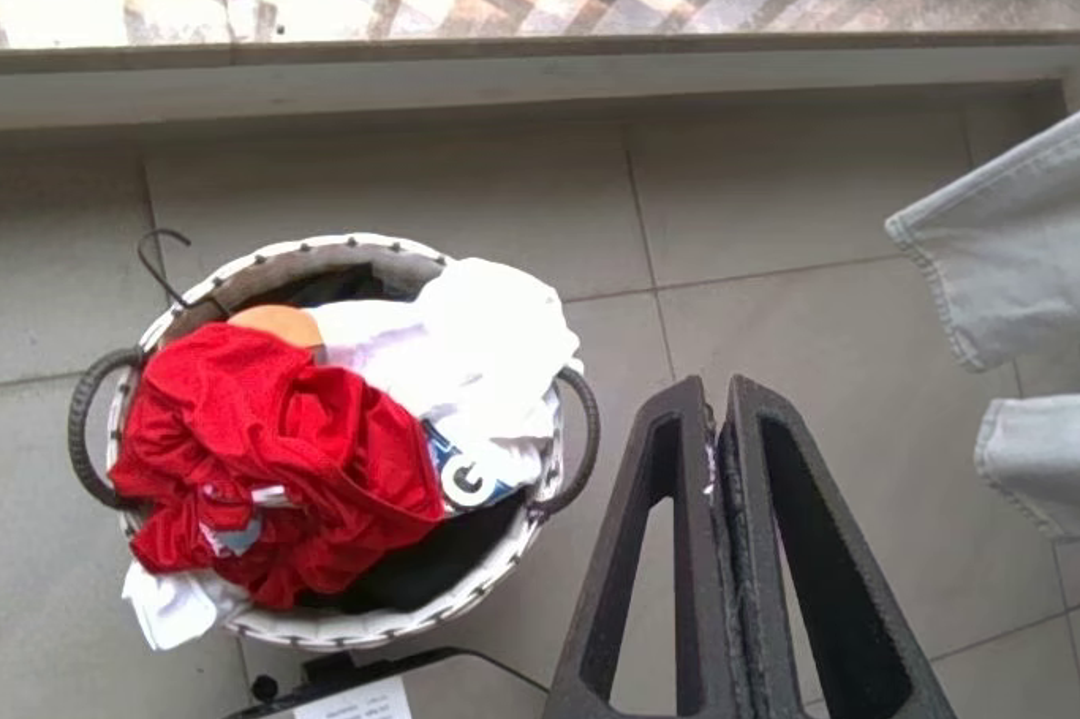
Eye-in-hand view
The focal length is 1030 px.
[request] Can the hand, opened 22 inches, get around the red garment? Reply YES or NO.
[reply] YES
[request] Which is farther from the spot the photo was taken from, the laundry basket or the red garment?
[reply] laundry basket
